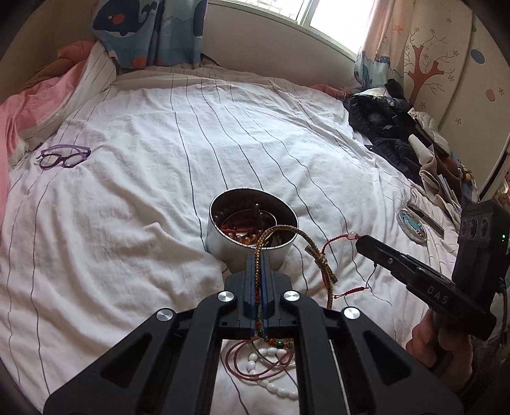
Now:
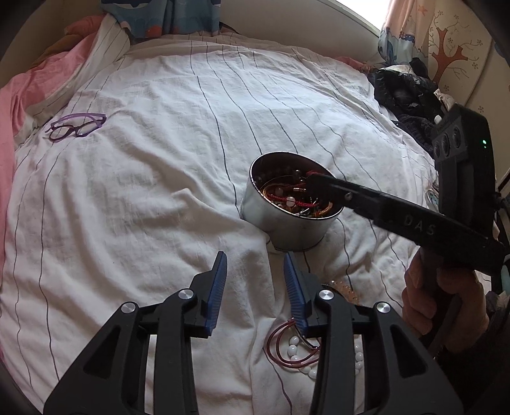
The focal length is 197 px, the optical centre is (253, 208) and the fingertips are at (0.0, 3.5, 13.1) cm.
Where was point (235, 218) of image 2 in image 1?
[196, 249]
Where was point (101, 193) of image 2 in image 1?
[85, 223]
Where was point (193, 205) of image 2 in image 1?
[161, 237]
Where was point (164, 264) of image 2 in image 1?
[137, 287]
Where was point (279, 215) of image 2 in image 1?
[234, 247]
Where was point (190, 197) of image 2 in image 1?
[159, 230]
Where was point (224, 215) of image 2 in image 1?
[188, 246]
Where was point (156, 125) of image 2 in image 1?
[133, 162]
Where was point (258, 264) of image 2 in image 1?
[214, 288]
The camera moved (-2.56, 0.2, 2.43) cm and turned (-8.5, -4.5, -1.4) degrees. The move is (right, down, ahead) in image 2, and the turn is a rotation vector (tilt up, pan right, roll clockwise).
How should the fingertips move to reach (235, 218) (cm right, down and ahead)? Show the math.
Match in image 1: (196, 249)
Lens distortion: too large to triangulate
Depth by eye ≈ 16.5 cm
Right of the camera = (x − centre x) × depth ÷ focal length = (235 − 253) × 16.5 ÷ 197 = -1.5 cm
Down from the camera = (y − centre y) × depth ÷ focal length = (218 − 208) × 16.5 ÷ 197 = 0.8 cm
Offset = (right, down, depth) − fingertips = (-1.5, 0.8, 16.5) − (0.0, 3.5, 13.1) = (-1.5, -2.7, 3.4) cm
Between the fingers? no
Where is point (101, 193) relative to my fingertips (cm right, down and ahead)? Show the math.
Match in image 1: (85, 223)
Lens distortion: too large to triangulate
Depth by eye ≈ 14.8 cm
Right of the camera ≈ -14.7 cm
Down from the camera ≈ -1.4 cm
Offset = (right, down, depth) − fingertips = (-14.7, -1.4, 14.8) − (0.0, 3.5, 13.1) = (-14.7, -4.9, 1.7) cm
Between the fingers? no
